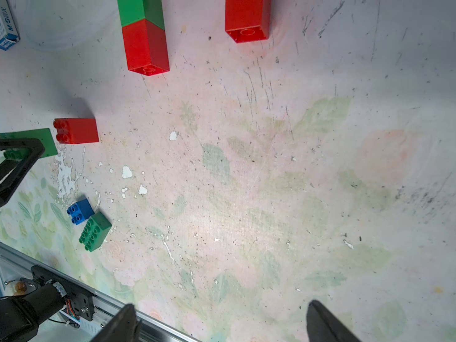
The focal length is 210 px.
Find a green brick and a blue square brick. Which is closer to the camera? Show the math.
Green brick: at (147, 12), depth ≈ 21.0 cm
Blue square brick: at (81, 211), depth ≈ 35.2 cm
Depths: 21.0 < 35.2
Answer: green brick
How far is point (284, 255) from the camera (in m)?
0.25
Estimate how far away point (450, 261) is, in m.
0.19
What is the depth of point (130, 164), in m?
0.31
